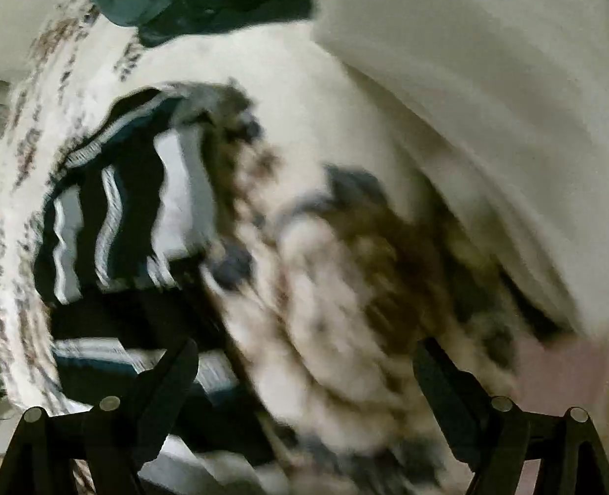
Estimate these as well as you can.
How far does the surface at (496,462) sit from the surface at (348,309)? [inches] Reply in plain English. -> The distance from the surface at (348,309) to the surface at (496,462) is 7.2 inches.
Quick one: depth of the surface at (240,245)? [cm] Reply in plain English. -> Looking through the camera, the surface at (240,245) is about 26.3 centimetres away.
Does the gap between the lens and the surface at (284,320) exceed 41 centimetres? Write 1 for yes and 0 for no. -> 0
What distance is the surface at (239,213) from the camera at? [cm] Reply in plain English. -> The camera is separated from the surface at (239,213) by 26.4 centimetres.
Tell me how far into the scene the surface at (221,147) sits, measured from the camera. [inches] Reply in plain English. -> The camera sees the surface at (221,147) at a depth of 10.5 inches.
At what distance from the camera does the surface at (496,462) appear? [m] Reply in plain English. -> The surface at (496,462) has a depth from the camera of 0.045 metres.
